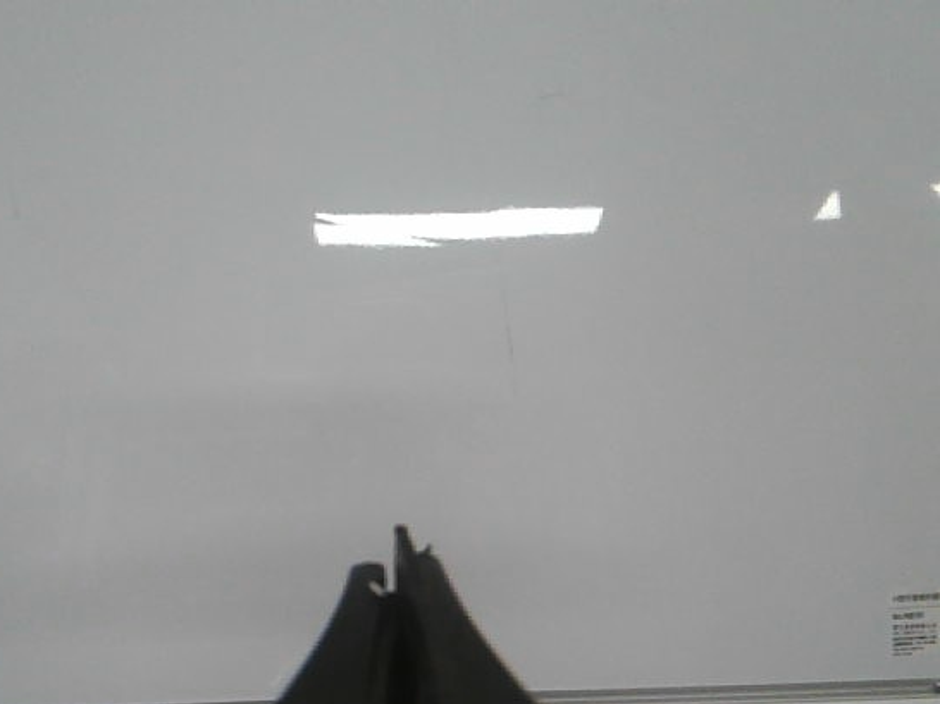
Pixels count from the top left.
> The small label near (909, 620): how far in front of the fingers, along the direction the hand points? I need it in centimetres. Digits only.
20.9
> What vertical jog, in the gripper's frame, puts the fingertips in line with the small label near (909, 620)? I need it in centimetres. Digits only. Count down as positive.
14.6
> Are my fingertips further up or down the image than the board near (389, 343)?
Down
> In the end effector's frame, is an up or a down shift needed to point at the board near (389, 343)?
down
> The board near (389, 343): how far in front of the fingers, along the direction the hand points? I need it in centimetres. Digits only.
23.3
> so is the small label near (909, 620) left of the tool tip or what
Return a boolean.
False
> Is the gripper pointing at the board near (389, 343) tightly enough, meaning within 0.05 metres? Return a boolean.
True
